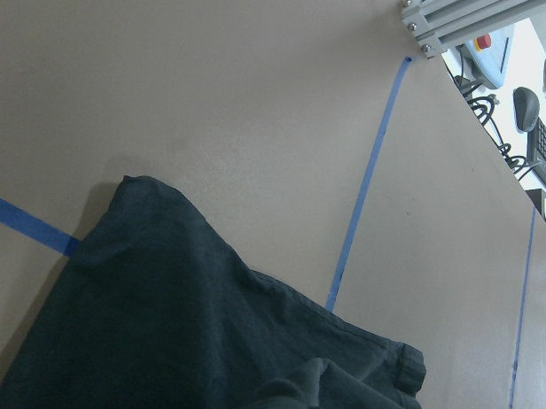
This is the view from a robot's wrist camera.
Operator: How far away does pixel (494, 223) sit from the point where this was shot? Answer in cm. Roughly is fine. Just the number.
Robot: 58
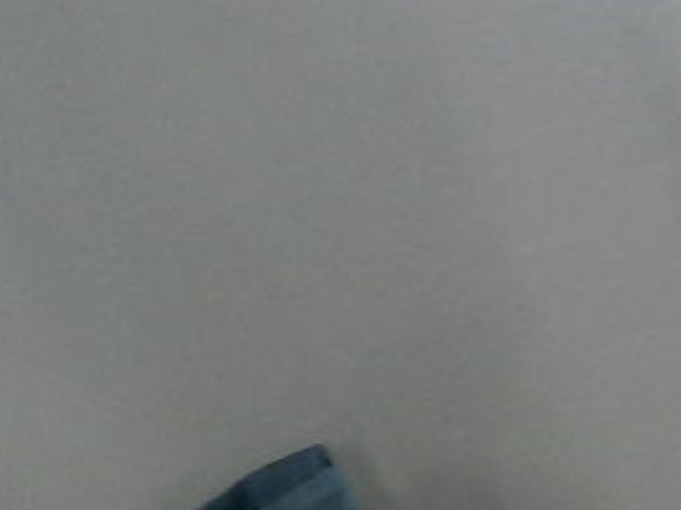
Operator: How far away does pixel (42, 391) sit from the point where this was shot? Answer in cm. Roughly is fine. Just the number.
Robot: 34
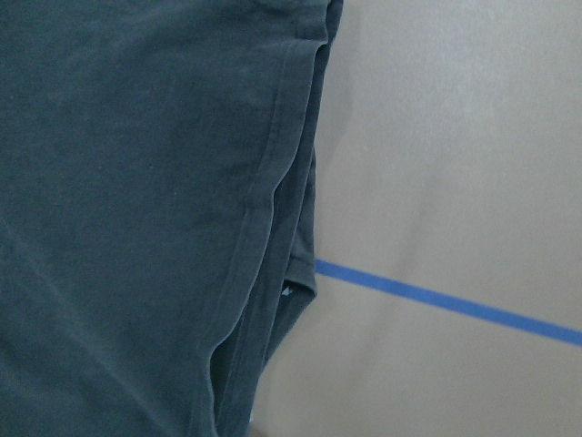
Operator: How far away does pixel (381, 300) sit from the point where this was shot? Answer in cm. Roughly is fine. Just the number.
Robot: 29
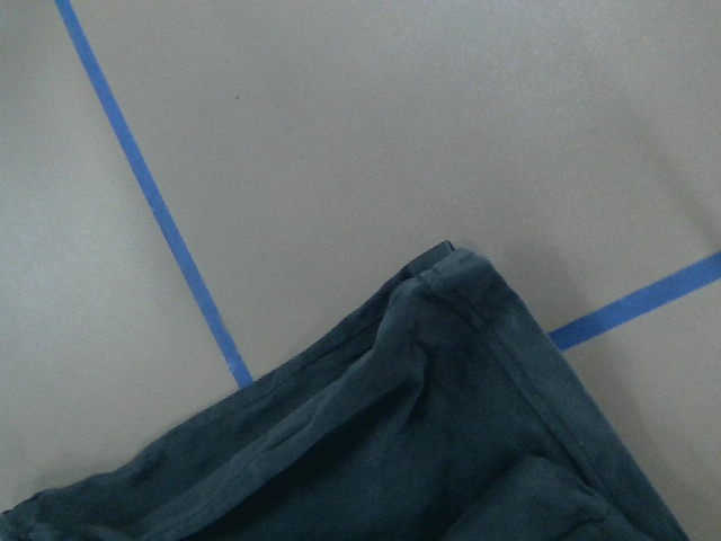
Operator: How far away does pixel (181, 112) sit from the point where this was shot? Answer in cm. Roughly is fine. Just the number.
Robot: 29
